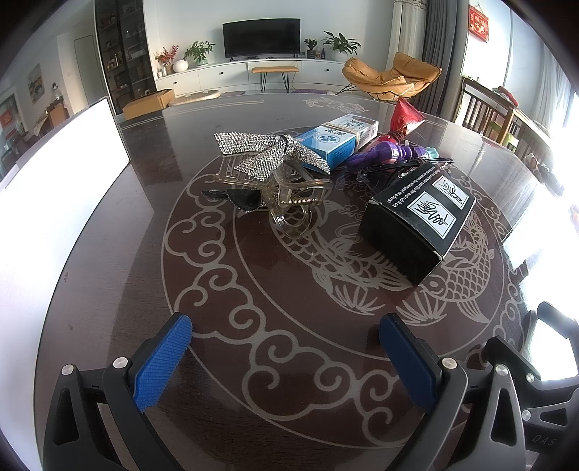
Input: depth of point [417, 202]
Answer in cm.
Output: 12.4cm
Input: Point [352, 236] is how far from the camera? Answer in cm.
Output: 15.0cm
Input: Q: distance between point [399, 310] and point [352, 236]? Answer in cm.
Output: 6.0cm
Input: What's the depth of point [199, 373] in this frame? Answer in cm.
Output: 9.8cm
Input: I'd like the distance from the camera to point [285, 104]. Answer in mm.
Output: 316mm
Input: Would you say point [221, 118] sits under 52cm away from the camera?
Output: yes
